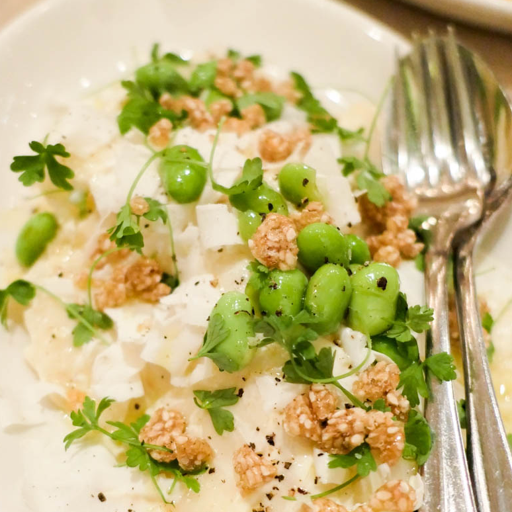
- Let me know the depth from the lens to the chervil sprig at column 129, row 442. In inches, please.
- The chervil sprig at column 129, row 442 sits about 7.3 inches away.
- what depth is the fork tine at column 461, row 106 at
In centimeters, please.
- I'd estimate 24.4 centimeters.
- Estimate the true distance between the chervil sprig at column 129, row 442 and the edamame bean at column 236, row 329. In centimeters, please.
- approx 4.0 centimeters
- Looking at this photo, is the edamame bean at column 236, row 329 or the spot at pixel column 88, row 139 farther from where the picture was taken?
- The spot at pixel column 88, row 139 lies farther out.
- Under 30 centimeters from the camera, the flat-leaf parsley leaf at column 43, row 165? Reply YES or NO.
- YES
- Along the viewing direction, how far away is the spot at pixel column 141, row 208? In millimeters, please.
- I'd say 203 millimeters.
